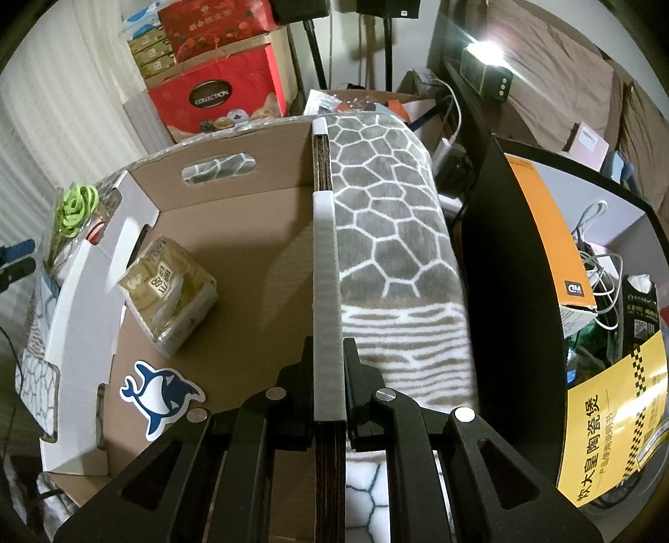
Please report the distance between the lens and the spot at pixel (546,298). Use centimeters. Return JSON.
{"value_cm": 9.2}
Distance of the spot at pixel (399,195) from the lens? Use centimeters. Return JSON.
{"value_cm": 18.8}
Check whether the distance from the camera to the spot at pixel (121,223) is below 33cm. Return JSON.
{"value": true}
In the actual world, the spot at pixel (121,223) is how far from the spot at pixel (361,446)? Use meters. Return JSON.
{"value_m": 0.222}
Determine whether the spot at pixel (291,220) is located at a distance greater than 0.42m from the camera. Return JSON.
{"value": false}
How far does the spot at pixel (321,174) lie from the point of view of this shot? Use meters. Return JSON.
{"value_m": 0.123}
